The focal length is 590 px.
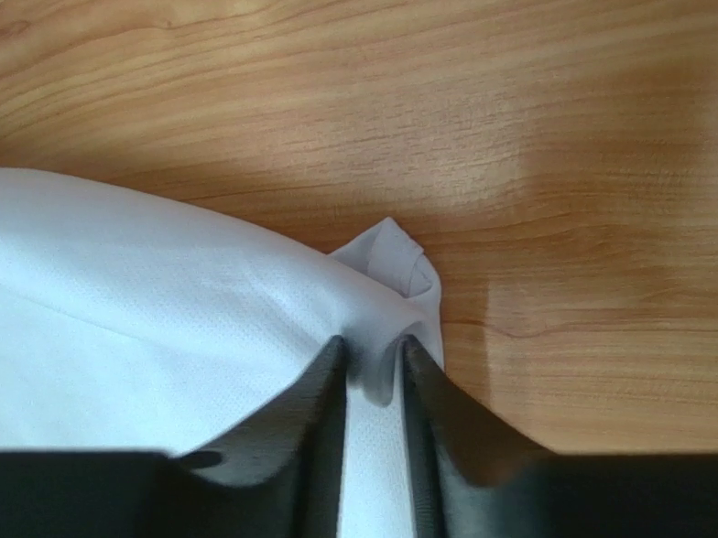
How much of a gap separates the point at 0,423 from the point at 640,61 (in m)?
0.28

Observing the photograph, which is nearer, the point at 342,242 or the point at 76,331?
the point at 342,242

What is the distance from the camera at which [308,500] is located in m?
0.09

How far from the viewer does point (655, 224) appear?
0.445 feet

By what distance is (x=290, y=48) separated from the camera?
0.16 m

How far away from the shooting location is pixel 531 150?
14.3 cm

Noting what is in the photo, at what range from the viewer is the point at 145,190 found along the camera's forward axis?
20.9cm

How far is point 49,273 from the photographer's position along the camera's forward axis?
175mm

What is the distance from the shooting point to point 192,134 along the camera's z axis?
0.620 ft

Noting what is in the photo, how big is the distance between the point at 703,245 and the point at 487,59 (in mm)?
66

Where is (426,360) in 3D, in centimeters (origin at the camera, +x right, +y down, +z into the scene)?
(1.4, 2.0, 12.5)

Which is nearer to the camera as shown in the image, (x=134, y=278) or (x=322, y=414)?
(x=322, y=414)

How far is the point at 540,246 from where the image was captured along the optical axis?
0.495 feet

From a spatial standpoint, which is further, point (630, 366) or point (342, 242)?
point (342, 242)

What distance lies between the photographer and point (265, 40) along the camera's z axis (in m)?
0.16

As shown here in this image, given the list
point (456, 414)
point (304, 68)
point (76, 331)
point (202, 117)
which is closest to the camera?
point (456, 414)

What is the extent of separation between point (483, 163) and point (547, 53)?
0.03 metres

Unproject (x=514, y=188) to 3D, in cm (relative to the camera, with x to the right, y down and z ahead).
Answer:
(3.9, -2.0, 14.8)

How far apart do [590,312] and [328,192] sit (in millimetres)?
80

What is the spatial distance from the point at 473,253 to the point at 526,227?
17 mm

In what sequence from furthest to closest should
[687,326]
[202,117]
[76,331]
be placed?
[76,331] > [202,117] > [687,326]

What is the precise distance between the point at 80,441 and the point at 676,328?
0.747ft

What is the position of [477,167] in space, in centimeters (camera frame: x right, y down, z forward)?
(3.1, -2.6, 15.1)
